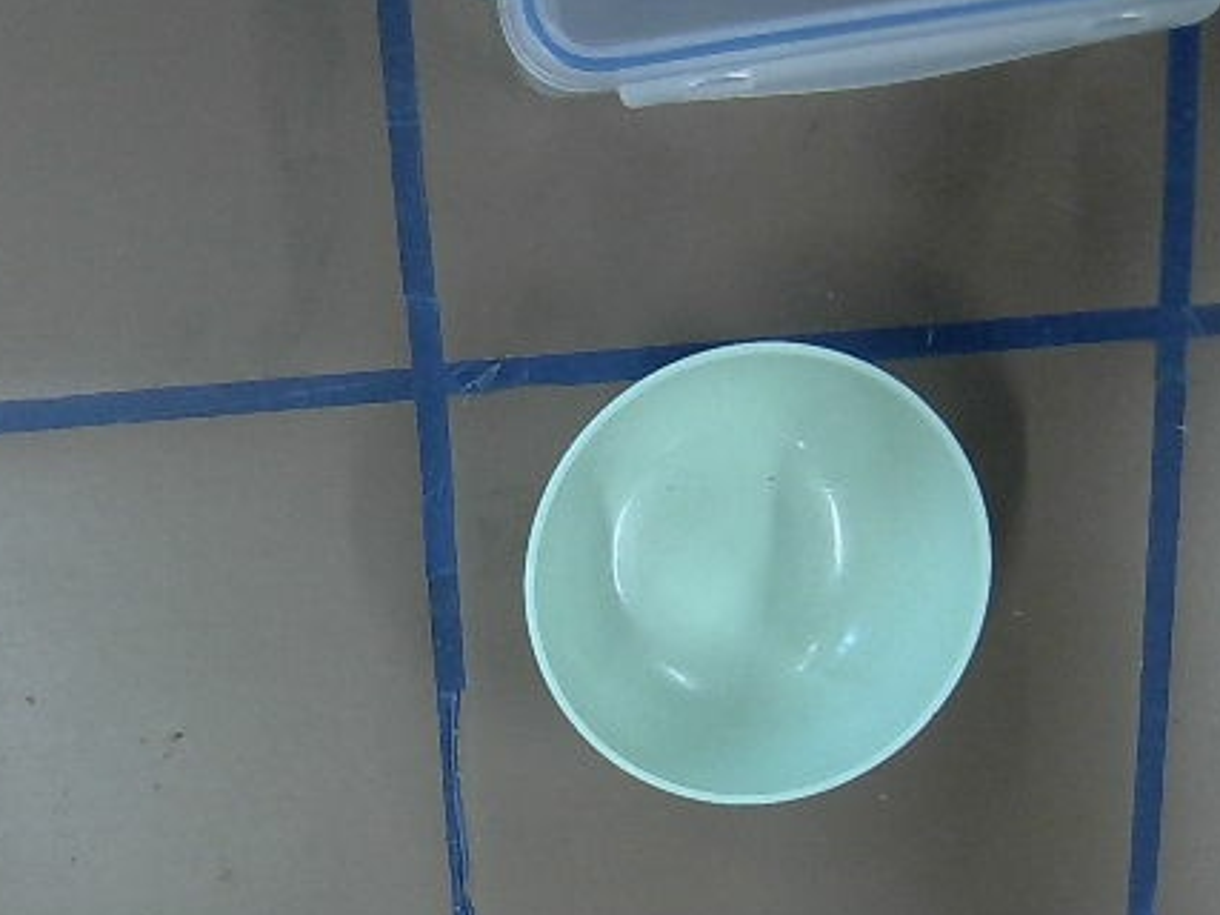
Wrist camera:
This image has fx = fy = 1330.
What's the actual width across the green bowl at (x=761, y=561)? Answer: 135mm, roughly.
